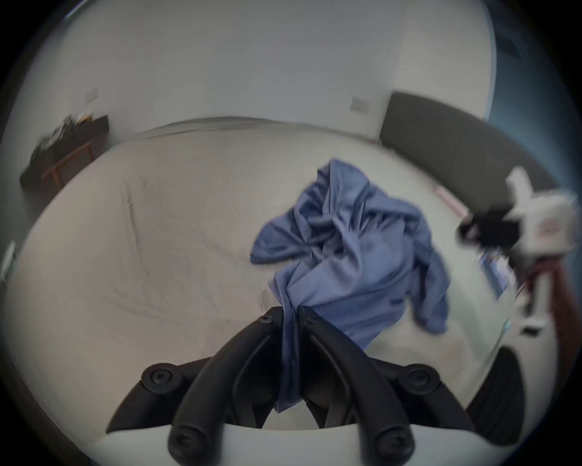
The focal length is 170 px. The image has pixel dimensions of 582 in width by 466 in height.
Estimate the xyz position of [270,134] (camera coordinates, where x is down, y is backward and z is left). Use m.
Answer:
(-0.456, -0.708, 0.094)

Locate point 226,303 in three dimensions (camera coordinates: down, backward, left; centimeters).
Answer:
(7.9, -17.6, 7.3)

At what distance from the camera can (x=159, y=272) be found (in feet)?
0.590

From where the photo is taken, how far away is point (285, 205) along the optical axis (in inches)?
12.63

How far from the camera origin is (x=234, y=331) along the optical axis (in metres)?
0.156

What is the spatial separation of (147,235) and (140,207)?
0.100 meters

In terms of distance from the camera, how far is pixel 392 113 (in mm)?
1001

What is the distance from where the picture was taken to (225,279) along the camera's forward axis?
7.73 inches

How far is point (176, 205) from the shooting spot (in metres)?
0.277

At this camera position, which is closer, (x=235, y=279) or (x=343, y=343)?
(x=343, y=343)

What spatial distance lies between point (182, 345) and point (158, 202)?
27.7 cm

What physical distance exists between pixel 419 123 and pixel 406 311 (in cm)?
126.7

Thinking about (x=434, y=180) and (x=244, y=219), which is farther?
(x=434, y=180)

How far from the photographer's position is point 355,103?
1.035m

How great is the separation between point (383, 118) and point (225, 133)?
130.9 cm

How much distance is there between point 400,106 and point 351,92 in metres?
0.399

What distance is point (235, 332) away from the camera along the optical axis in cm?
15.4

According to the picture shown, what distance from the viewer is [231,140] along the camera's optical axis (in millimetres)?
598

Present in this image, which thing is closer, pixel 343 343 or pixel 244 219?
pixel 343 343

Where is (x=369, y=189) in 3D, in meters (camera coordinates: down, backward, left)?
(-0.083, -0.298, -0.147)

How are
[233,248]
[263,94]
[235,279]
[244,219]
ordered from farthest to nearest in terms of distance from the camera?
[263,94], [244,219], [233,248], [235,279]

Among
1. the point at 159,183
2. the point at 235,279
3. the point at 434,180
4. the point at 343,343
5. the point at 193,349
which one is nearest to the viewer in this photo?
the point at 343,343

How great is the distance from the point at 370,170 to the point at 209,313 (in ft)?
2.111
